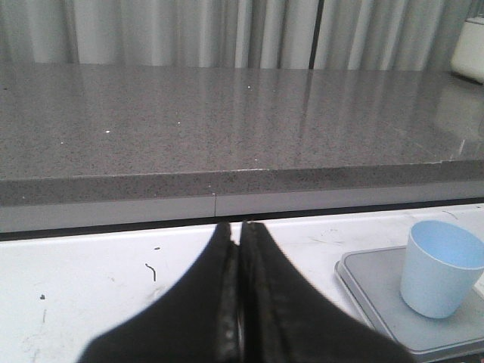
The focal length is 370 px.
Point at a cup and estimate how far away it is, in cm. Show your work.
Position in the image: (441, 287)
Opposite edges: (435, 318), (450, 224)
Size in pixels = sqrt((450 - 435)^2 + (318 - 224)^2) = 95 px
Physical size: about 10.1 cm
Depth = focal length * physical size / size in pixels = 370 * 10.1 / 95 = 39.3 cm
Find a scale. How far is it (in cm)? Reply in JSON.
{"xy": [368, 274], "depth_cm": 45.3}
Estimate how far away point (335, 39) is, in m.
1.18
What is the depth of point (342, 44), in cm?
119.1
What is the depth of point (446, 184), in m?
0.65
